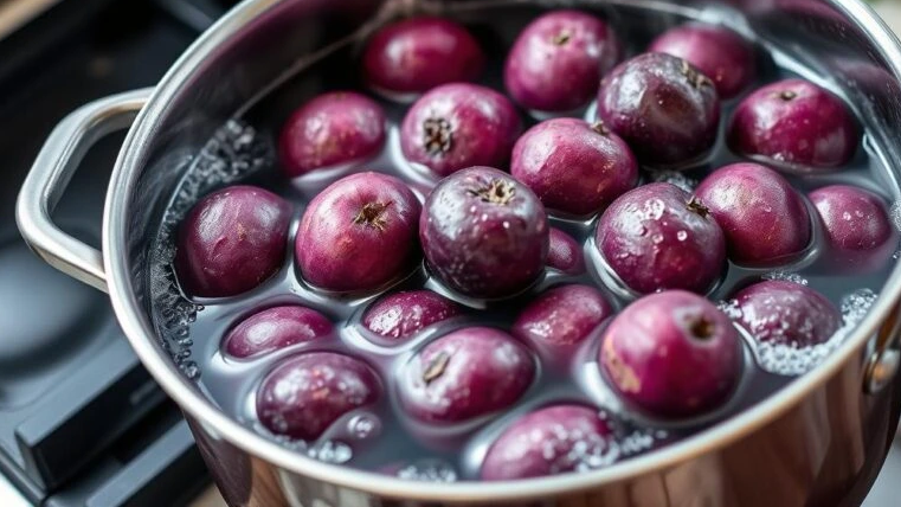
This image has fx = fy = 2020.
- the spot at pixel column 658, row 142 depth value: 75.9 centimeters.
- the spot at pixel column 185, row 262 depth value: 74.6 centimeters.
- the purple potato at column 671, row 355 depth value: 65.1 centimeters.
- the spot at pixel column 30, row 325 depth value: 88.2 centimeters.
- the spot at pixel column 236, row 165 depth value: 80.0 centimeters.
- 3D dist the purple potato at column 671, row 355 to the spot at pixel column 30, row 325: 35.4 centimeters.
